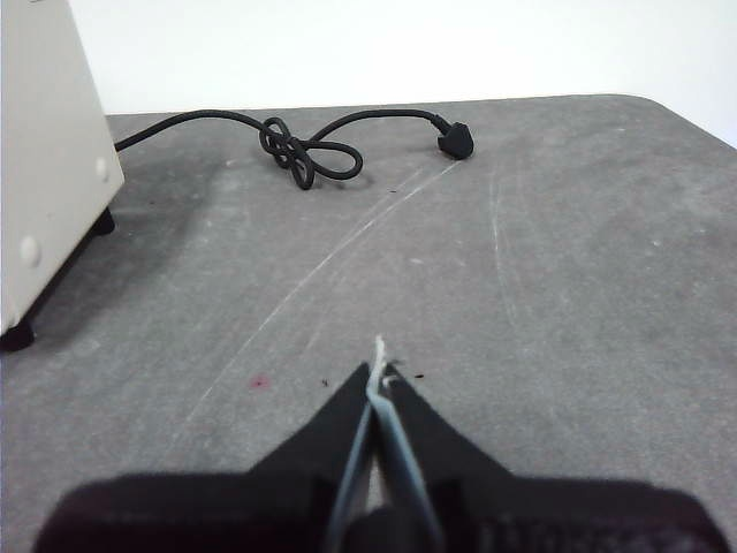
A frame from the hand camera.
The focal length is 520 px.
Depth to the surface at (405, 332), please. -> around 31.7 centimetres
Report the depth value at the surface at (637, 320). -> around 31.9 centimetres
Need the farther of the surface at (621, 62) and the surface at (291, 296) from the camera. -> the surface at (621, 62)
how far behind the surface at (690, 209), depth-wise, is the surface at (409, 137)? -> around 16.5 centimetres
Tell me if the surface at (408, 493) is beyond 10 centimetres from the camera. -> no
How far is the surface at (408, 493) from the surface at (637, 320)? -> around 27.9 centimetres
Checking: how far is the surface at (291, 296) from the surface at (409, 137)? -> around 31.8 centimetres
